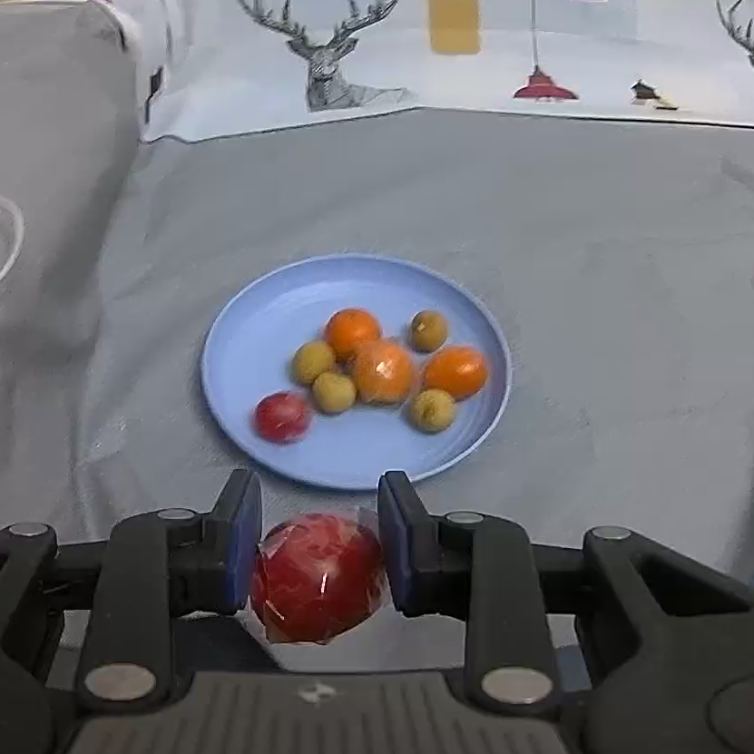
**Question:** Identify the one closer to the camera: the red fruit at pixel (x=319, y=566) or the blue plate at pixel (x=288, y=304).
A: the red fruit
B: the blue plate
**Answer:** A

**Question:** Would the blue plate at pixel (x=288, y=304) make it through a 8 cm-wide passage?
A: No
B: Yes
**Answer:** A

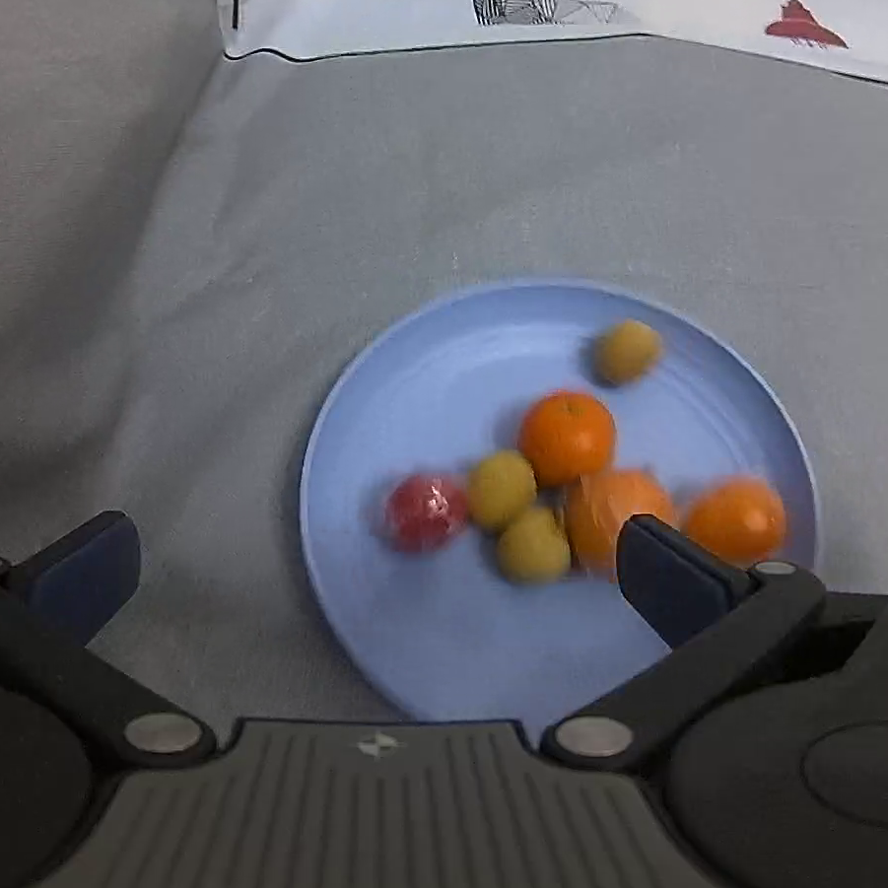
**Question:** Would the red fruit at pixel (x=429, y=510) make it through a 1.9 cm-wide passage?
A: Yes
B: No
**Answer:** B

